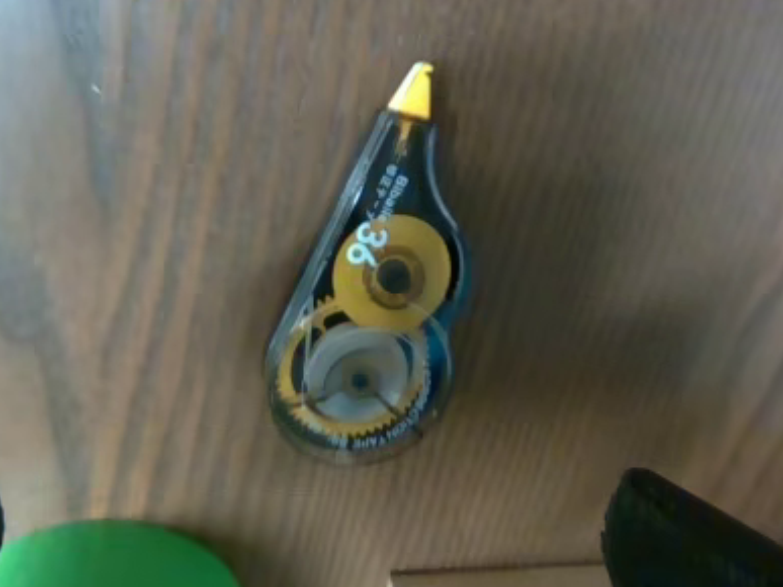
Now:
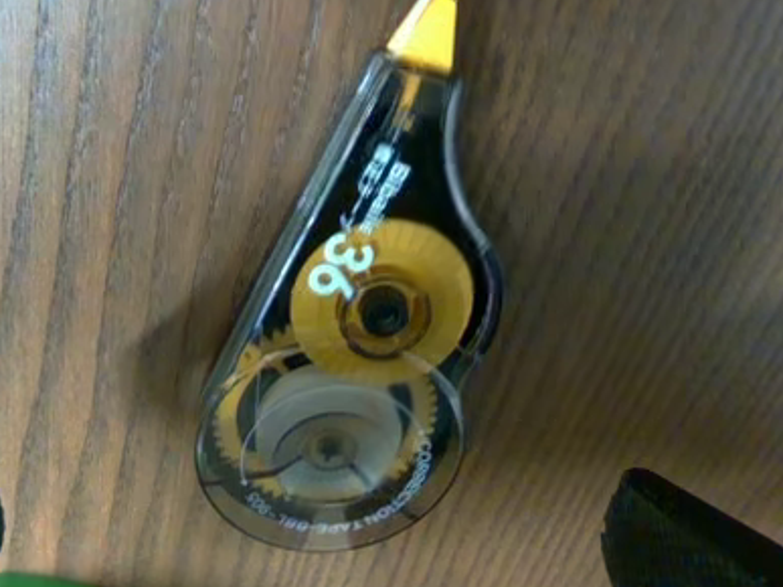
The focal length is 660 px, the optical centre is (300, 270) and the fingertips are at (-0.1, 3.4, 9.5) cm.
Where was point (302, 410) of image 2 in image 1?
[342, 348]
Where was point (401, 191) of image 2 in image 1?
[402, 194]
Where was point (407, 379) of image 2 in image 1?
[412, 328]
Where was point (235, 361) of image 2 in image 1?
[294, 318]
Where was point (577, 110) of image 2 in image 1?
[506, 146]
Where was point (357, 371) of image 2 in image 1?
[378, 320]
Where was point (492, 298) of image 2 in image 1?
[463, 265]
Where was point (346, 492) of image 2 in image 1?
[373, 415]
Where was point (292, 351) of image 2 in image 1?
[334, 309]
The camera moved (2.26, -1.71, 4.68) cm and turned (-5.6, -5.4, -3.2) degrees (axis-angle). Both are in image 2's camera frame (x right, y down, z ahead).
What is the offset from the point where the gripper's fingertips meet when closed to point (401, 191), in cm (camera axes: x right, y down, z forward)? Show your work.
Match in image 1: (402, 194)
Lens distortion: small
Corrected for the turn = (402, 194) rotated by (5.6, 5.4, 3.2) degrees = (475, 133)
Parallax in x = 475 - 401 = 74 px
Pixels from centre = 475 - 300 = 175 px
Depth = (focal length * move right - pixels from centre * move ahead) / parallax = (660 * 2.26 - 175 * 4.68) / 74 = (1491.6 - 819) / 74 = 672.6 / 74 = 9.1 cm
Right of the camera = (x - centre x) * depth / focal length = (401 - 300) * 9.1 / 660 = 1.4 cm
Down from the camera = (y - centre y) * depth / focal length = (191 - 270) * 9.1 / 660 = -1.1 cm
Offset = (right, down, depth) - fingertips = (1.4, -1.1, 9.1) - (-0.1, 3.4, 9.5) = (1.5, -4.5, -0.4) cm
Is that point where the fingertips would close? no
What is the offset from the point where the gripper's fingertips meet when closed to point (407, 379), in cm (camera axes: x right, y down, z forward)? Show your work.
Match in image 1: (412, 328)
Lens distortion: small
Corrected for the turn = (412, 328) rotated by (5.6, 5.4, 3.2) degrees = (475, 272)
Parallax in y = 272 - 379 = -107 px
Pixels from centre = 272 - 270 = 2 px
Depth = (focal length * move down - pixels from centre * move ahead) / parallax = (660 * (-1.71) - 2 * 4.68) / (-107) = (-1128.6 - 9.36) / (-107) = -1137.96 / (-107) = 10.6 cm
Right of the camera = (x - centre x) * depth / focal length = (407 - 300) * 10.6 / 660 = 1.7 cm
Down from the camera = (y - centre y) * depth / focal length = (379 - 270) * 10.6 / 660 = 1.8 cm
Offset = (right, down, depth) - fingertips = (1.7, 1.8, 10.6) - (-0.1, 3.4, 9.5) = (1.8, -1.6, 1.1) cm
Is that point where the fingertips would close? no
